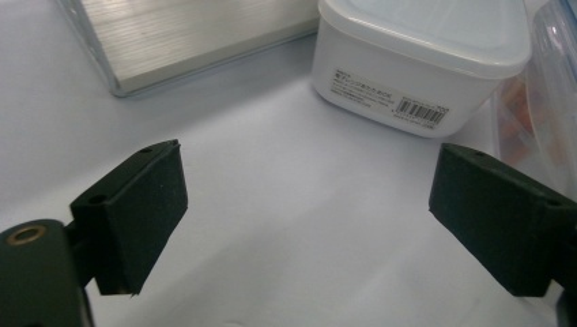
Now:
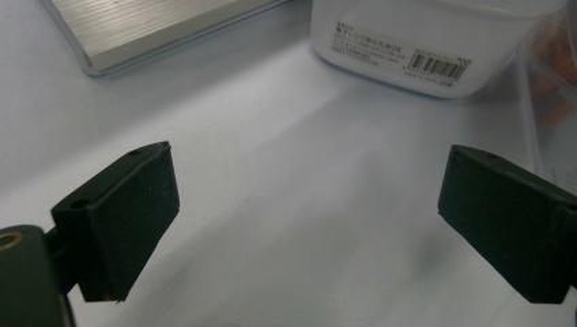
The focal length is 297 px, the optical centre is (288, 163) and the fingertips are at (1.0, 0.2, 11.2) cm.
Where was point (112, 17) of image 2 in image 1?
[139, 46]
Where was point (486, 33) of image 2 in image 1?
[460, 88]
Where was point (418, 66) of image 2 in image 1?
[405, 110]
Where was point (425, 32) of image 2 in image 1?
[410, 83]
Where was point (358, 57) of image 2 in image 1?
[353, 99]
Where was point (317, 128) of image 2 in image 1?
[315, 157]
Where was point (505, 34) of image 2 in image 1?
[474, 90]
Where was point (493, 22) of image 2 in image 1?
[465, 80]
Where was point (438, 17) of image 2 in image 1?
[421, 72]
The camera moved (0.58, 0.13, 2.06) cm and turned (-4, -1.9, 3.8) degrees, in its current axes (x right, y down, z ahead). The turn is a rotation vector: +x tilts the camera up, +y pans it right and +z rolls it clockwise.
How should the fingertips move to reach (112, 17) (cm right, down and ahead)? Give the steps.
Match in image 1: (139, 46)
Lens distortion: small
Corrected for the turn = (139, 46) rotated by (4, 1.9, -3.8) degrees = (139, 34)
Disparity in x = 139 - 112 = 27 px
Pixels from centre = 139 - 288 = -149 px
Depth = (focal length * move right - pixels from centre * move ahead) / disparity = (297 * 0.58 - (-149) * 2.06) / 27 = (172.26 - (-306.94)) / 27 = 479.2 / 27 = 17.7 cm
Right of the camera ~ -10.7 cm
Down from the camera ~ -8.9 cm
Offset = (right, down, depth) - fingertips = (-10.7, -8.9, 17.7) - (1.0, 0.2, 11.2) = (-11.7, -9.1, 6.5) cm
Would closing now pinch that exact spot? no
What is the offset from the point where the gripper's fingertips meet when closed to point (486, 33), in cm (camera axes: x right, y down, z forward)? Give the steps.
Match in image 1: (460, 88)
Lens distortion: small
Corrected for the turn = (460, 88) rotated by (4, 1.9, -3.8) degrees = (471, 52)
Disparity in y = 52 - 33 = 19 px
Pixels from centre = 52 - 163 = -111 px
Depth = (focal length * move down - pixels from centre * move ahead) / disparity = (297 * 0.13 - (-111) * 2.06) / 19 = (38.61 - (-228.66)) / 19 = 267.27 / 19 = 14.1 cm
Right of the camera ~ 9.5 cm
Down from the camera ~ -6.3 cm
Offset = (right, down, depth) - fingertips = (9.5, -6.3, 14.1) - (1.0, 0.2, 11.2) = (8.5, -6.5, 2.9) cm
Would closing now pinch that exact spot? no
